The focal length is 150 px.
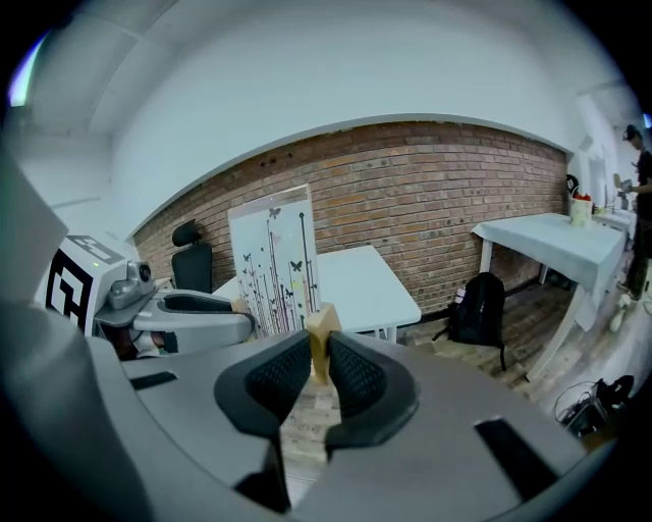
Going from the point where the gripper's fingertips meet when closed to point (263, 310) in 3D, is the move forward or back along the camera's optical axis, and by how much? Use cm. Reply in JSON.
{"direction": "forward", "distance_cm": 1.8}

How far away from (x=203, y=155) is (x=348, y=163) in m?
0.950

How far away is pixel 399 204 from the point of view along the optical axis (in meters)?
0.845

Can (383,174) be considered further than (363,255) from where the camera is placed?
Yes

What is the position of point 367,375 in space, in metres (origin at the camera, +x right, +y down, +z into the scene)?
(0.021, 0.058, 0.063)

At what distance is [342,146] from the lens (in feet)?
2.563

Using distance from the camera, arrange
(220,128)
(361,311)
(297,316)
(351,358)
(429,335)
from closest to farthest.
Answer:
1. (351,358)
2. (297,316)
3. (361,311)
4. (220,128)
5. (429,335)

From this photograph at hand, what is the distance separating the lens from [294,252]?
0.105 metres

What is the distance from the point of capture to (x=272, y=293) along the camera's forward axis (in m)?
0.117

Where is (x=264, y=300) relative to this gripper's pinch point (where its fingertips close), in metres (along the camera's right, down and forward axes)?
(-0.043, -0.017, 0.015)

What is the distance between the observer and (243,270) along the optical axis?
0.412ft

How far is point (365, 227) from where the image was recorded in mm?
918

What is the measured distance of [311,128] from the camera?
660 mm

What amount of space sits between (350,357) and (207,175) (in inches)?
49.45

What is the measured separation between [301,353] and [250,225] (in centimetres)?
10.1

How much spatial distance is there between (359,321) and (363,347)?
0.856 feet

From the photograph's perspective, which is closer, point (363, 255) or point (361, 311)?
point (361, 311)

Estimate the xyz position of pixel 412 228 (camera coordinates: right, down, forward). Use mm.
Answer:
(545, -175, 880)

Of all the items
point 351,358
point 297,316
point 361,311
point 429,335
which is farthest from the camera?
point 429,335

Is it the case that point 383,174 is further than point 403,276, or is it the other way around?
point 403,276

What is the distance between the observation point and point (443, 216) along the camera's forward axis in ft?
2.702

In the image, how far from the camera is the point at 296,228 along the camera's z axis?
10.3 cm

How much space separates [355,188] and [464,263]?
0.949 metres

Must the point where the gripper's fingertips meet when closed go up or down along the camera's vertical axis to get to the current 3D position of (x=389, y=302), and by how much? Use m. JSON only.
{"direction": "down", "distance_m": 0.058}

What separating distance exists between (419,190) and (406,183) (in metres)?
0.089

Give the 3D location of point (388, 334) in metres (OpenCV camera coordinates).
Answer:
(0.205, 0.250, 0.444)

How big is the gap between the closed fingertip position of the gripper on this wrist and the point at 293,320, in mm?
19
